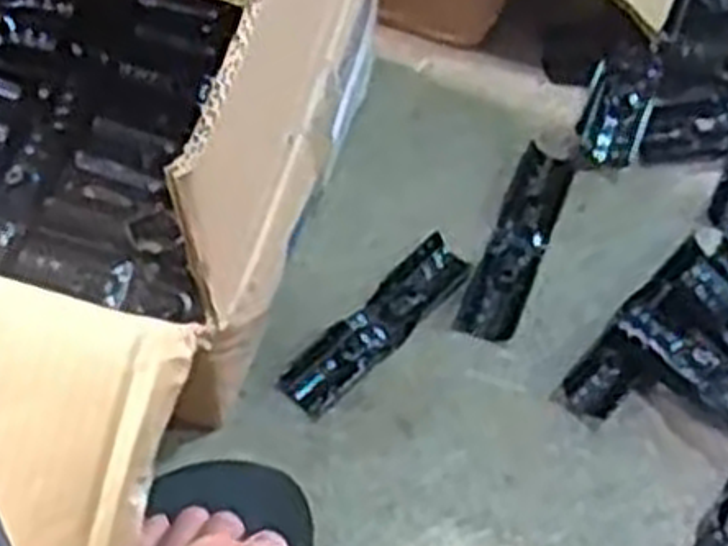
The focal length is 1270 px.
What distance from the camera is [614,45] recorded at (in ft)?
2.58

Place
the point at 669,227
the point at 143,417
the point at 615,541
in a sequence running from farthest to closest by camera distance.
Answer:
the point at 669,227 > the point at 615,541 > the point at 143,417

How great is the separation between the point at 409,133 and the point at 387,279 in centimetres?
10.6

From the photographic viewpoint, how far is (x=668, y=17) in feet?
2.53

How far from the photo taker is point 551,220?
763mm

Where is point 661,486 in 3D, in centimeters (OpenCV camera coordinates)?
(15.9, 11.4, 69.2)

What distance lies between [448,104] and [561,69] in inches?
2.95

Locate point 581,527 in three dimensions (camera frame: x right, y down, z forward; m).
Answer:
(0.115, 0.135, 0.684)

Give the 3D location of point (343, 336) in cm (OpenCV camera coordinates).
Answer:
(-1.2, 3.6, 71.8)

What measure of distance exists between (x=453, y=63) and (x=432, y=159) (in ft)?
0.24

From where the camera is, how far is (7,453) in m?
0.56

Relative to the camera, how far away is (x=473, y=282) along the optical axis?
0.73m

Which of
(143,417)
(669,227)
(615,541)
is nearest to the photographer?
(143,417)

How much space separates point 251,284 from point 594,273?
0.797ft

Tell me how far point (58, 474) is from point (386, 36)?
37.4cm

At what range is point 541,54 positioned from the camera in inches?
31.80

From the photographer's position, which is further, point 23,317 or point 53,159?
point 53,159

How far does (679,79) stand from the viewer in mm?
777

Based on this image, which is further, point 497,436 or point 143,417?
point 497,436

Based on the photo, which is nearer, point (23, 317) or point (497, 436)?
point (23, 317)

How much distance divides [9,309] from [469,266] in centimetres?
27.9

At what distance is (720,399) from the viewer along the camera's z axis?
68.2 cm

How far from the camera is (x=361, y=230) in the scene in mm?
752
